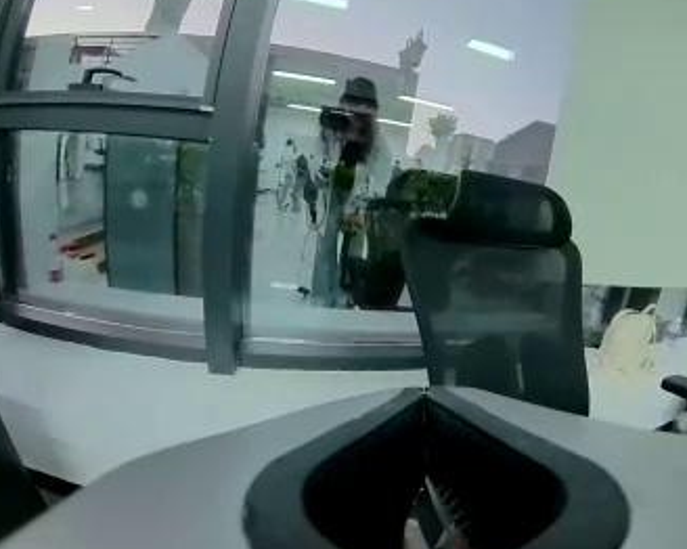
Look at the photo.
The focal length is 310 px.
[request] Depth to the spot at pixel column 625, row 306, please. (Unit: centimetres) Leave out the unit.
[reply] 113.5
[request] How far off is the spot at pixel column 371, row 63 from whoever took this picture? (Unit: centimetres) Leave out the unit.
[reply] 72.0
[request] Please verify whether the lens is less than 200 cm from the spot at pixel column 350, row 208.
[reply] Yes
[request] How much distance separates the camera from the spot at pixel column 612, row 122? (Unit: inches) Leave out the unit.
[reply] 27.1
